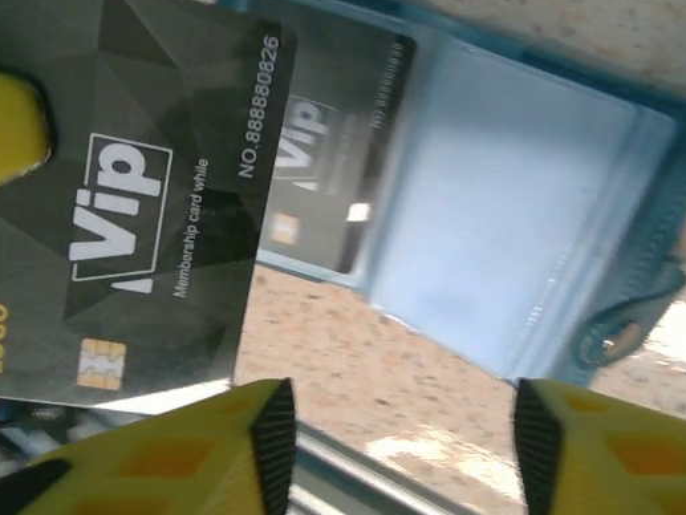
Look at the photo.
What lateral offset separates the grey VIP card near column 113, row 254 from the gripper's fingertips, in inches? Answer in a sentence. The horizontal offset in the image from the tool tip to the grey VIP card near column 113, row 254 is 2.3 in left.
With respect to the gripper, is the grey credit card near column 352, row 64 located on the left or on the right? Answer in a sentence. For alignment with the grey credit card near column 352, row 64, the direction of travel is left.
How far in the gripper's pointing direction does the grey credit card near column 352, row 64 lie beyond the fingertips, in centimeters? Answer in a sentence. Depth-wise, along the approach, the grey credit card near column 352, row 64 lies in front of the fingers by 10.0 cm.
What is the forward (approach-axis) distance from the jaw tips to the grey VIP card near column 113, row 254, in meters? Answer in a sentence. Counting only the direction the gripper points, the grey VIP card near column 113, row 254 is ahead of the jaw tips by 0.020 m.
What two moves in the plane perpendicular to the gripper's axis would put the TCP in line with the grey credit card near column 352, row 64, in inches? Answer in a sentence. To line the gripper up with the grey credit card near column 352, row 64 in its own frame, it should move 0.6 in left and 1.6 in up.
